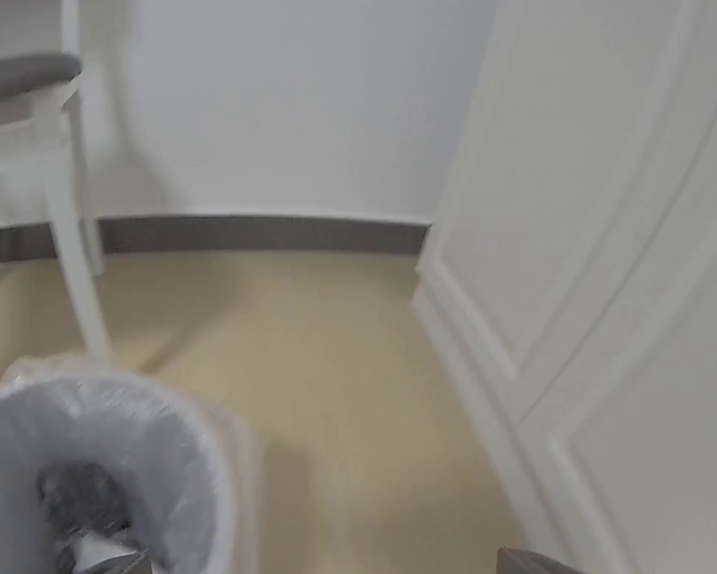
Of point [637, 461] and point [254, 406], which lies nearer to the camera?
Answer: Point [637, 461]
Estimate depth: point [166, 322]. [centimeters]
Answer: 63.6 cm
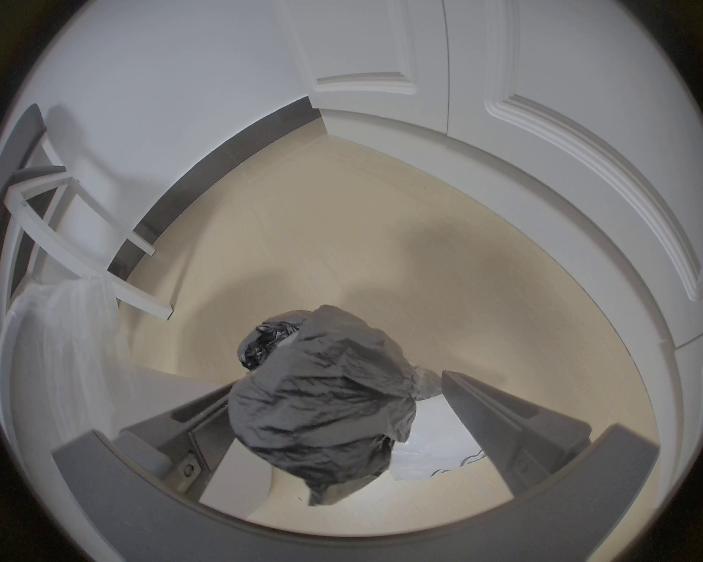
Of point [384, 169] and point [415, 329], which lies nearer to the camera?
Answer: Point [415, 329]
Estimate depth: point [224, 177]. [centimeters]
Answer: 52.2 cm
